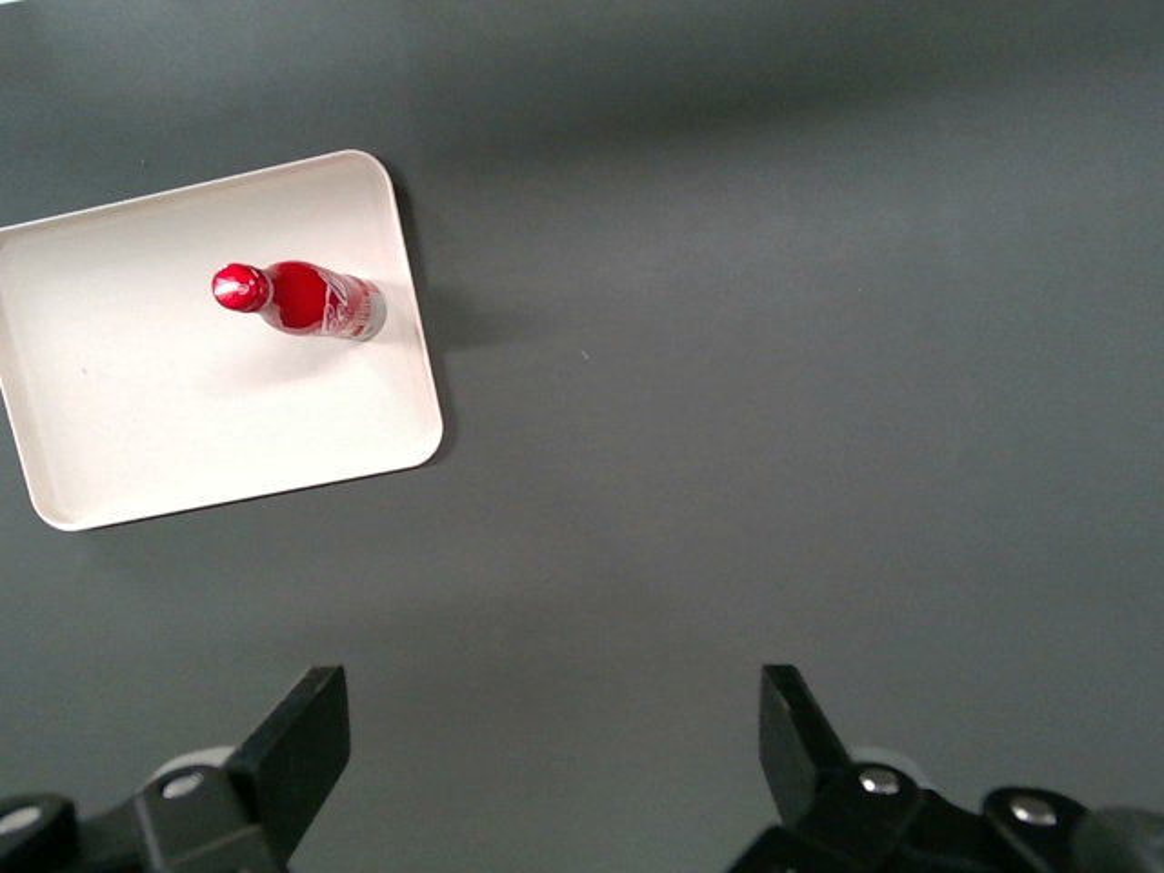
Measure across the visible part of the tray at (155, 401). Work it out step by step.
Physical span ≈ 27.2 cm
Edge pixels: (175, 189), (242, 498)
Apparent span = √((242 − 175)² + (498 − 189)²) = 316 px
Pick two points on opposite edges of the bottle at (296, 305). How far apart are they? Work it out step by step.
Physical span ≈ 4.9 cm
Edge pixels: (290, 333), (307, 264)
Apparent span = √((307 − 290)² + (333 − 264)²) = 71 px
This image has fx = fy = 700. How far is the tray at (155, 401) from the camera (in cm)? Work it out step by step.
Depth = focal length × physical span / apparent span = 700 × 27.2 / 316 = 60.3 cm
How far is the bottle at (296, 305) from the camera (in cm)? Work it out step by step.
Depth = focal length × physical span / apparent span = 700 × 4.9 / 71 = 48.3 cm
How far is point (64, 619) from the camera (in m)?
0.637
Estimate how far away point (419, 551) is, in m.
0.616
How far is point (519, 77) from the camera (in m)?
0.574
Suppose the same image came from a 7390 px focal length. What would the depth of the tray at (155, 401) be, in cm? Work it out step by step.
Depth = focal length × physical span / apparent span = 7390 × 27.2 / 316 = 636.1 cm
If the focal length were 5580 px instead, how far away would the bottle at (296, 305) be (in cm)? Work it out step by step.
Depth = focal length × physical span / apparent span = 5580 × 4.9 / 71 = 385.1 cm
